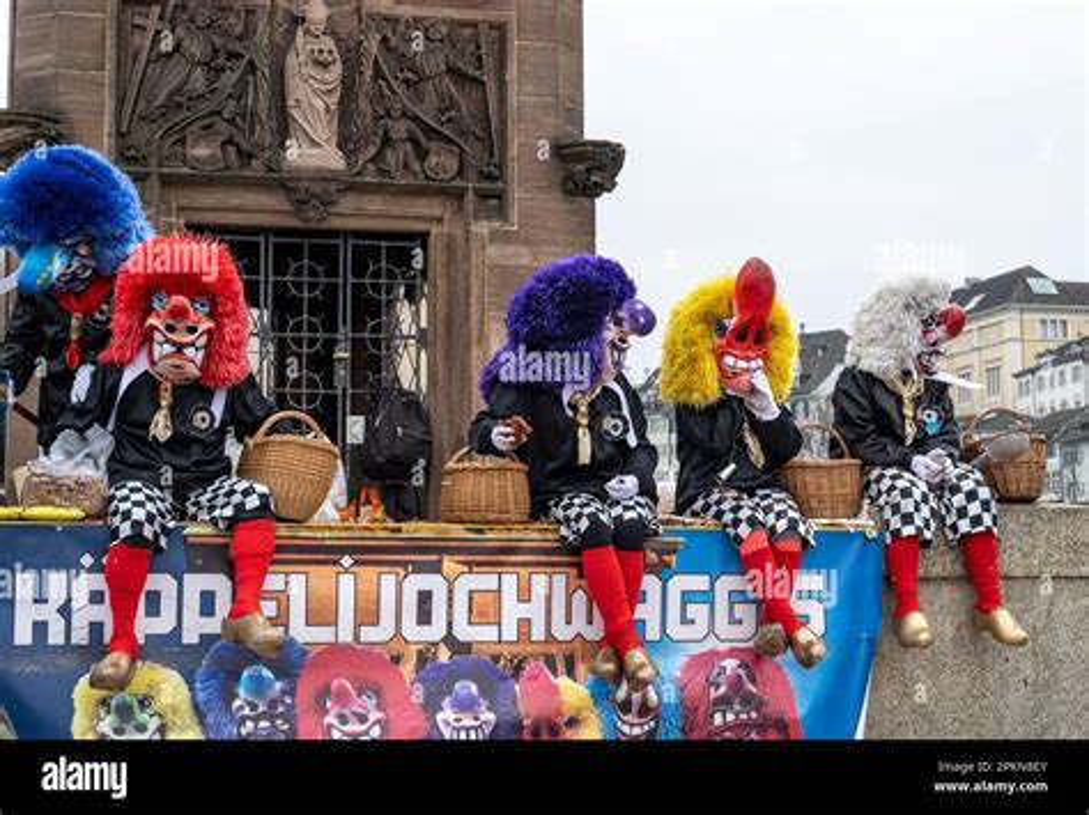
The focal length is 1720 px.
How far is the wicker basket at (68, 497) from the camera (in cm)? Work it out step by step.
Edges: (21, 488), (106, 500)
Physical size ~ 34.7 cm
Size in pixels = sqrt((106 - 21)**2 + (500 - 488)**2) = 86 px
Distance from the camera = focal length * physical size / size in pixels = 1720 * 34.7 / 86 = 694.0 cm
